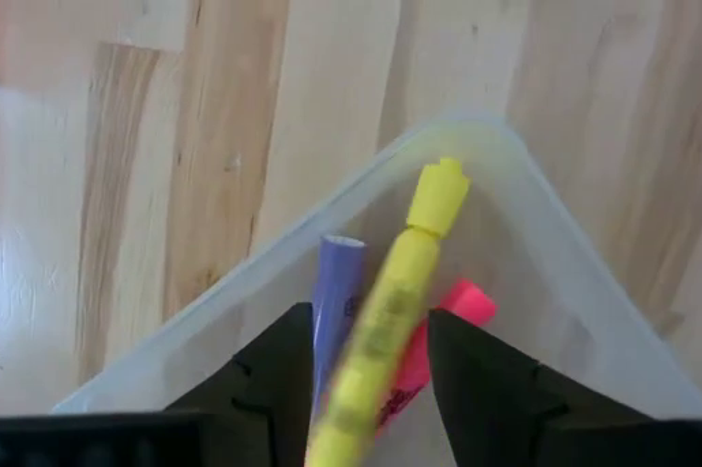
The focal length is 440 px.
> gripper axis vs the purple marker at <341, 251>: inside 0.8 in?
Yes.
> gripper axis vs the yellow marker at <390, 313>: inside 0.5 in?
No.
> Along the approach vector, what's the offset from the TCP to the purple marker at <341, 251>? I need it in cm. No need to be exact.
Something like 6 cm.
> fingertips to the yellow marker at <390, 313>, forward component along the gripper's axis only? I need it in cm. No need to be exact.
That'd be 5 cm.
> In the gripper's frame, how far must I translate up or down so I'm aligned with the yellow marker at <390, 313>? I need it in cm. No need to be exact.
Go 2 cm down.
